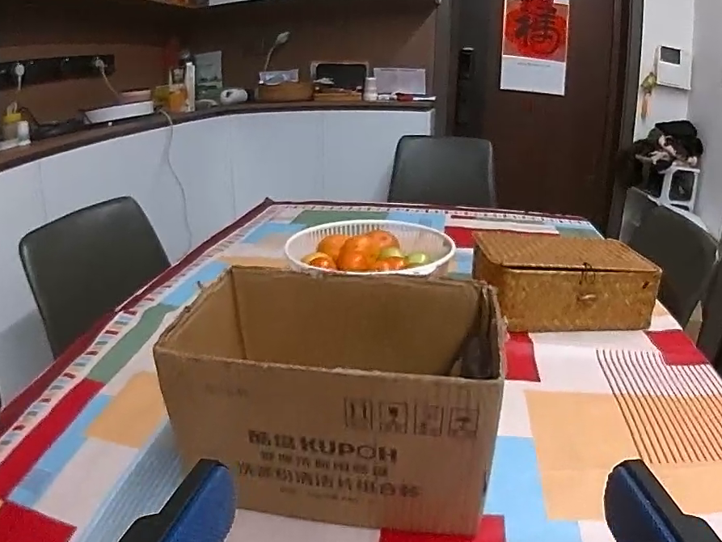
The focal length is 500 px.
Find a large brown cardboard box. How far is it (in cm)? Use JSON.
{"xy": [321, 385], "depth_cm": 29.2}
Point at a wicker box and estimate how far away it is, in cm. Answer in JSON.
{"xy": [555, 283], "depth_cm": 63.8}
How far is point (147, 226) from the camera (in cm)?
103.0
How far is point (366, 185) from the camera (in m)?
2.10
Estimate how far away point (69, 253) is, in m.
0.82
